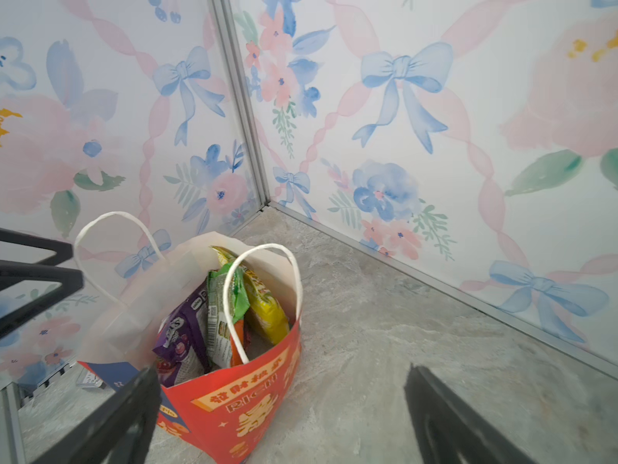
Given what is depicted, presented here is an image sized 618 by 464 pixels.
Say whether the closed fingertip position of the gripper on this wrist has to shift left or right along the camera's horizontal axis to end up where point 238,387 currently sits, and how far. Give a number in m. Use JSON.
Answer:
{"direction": "left", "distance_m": 0.057}

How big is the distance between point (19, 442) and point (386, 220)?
0.807m

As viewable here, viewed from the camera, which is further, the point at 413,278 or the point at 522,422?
the point at 413,278

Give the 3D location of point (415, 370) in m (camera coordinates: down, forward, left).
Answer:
(0.046, 0.096, -0.037)

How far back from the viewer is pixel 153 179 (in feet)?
1.879

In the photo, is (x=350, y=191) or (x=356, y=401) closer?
(x=356, y=401)

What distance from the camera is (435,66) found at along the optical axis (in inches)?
15.94

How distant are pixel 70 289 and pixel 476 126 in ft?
1.746

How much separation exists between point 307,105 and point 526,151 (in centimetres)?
39.4

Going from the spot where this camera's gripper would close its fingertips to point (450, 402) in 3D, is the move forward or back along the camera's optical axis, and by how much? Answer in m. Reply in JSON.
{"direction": "back", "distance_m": 0.017}

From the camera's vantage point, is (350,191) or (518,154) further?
(350,191)

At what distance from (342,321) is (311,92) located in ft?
1.483

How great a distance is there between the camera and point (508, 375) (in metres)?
0.453

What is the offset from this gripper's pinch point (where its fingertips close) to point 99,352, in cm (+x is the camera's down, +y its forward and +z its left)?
(7.1, 16.3, 21.4)

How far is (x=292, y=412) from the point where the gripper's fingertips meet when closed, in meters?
0.402

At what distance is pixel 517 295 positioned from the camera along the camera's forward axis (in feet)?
1.691

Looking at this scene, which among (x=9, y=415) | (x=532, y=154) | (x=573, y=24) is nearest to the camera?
(x=573, y=24)

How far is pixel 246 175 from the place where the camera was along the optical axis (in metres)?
0.796

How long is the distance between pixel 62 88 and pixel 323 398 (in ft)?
2.148

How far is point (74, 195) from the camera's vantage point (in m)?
0.459

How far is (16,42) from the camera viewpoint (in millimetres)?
341

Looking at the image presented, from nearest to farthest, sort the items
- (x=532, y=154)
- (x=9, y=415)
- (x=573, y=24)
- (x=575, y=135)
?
1. (x=573, y=24)
2. (x=575, y=135)
3. (x=532, y=154)
4. (x=9, y=415)

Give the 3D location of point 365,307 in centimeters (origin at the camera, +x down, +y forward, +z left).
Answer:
(14.7, 55.3, -11.3)

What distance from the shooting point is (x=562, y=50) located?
0.327 meters

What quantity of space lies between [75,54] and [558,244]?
2.702 feet

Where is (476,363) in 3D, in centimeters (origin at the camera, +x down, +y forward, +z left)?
(20.7, 46.7, -28.0)

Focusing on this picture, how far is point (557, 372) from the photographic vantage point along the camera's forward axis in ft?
1.487
